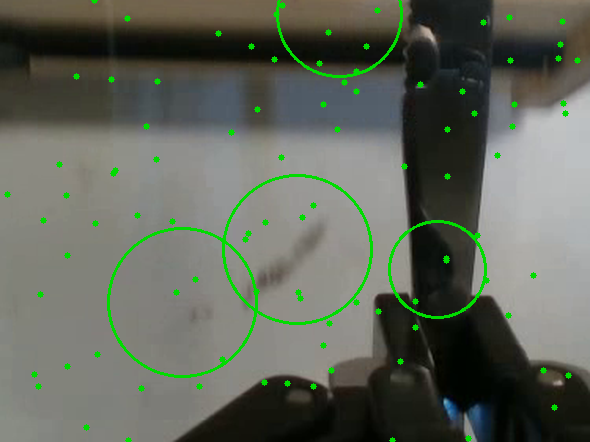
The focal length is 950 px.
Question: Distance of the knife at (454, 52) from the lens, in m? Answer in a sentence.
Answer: I'd say 0.169 meters.

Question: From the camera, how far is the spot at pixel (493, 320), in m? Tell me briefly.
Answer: Close to 0.169 meters.

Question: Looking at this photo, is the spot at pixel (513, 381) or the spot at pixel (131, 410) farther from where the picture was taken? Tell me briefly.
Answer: the spot at pixel (131, 410)

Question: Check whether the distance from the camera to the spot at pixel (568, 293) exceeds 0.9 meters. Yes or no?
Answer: no

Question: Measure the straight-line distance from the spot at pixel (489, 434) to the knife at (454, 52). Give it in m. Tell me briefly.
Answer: Approximately 0.066 meters.

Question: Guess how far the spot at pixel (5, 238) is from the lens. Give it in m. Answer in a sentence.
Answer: I'd say 0.381 meters.

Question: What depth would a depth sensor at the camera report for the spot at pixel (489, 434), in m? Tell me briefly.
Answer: 0.152 meters or so.

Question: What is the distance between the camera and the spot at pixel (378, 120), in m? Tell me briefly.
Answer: 0.402 meters from the camera.

